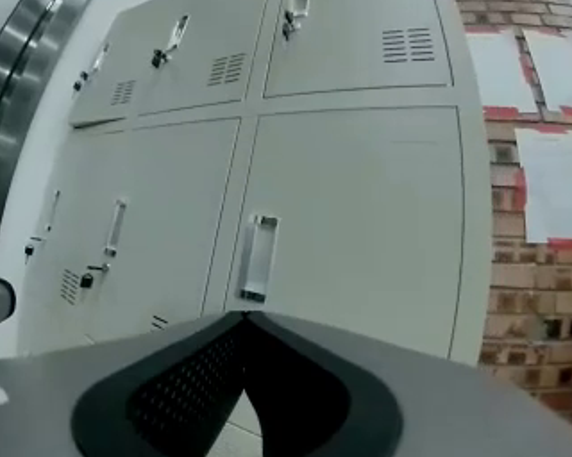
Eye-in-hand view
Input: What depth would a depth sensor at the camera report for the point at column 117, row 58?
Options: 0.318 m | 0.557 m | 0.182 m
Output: 0.557 m
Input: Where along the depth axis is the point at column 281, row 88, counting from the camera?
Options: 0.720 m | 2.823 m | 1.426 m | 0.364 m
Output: 0.364 m
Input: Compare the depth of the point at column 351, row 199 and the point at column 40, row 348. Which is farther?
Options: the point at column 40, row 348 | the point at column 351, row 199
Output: the point at column 40, row 348
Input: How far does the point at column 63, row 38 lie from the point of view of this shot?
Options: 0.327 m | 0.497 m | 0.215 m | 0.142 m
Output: 0.497 m
